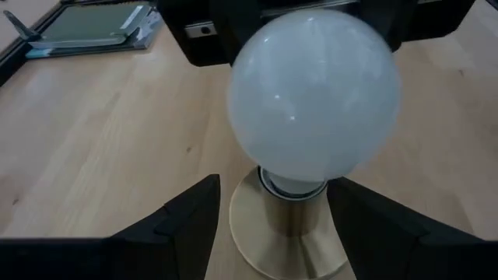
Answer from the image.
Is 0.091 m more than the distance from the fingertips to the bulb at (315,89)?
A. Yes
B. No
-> A
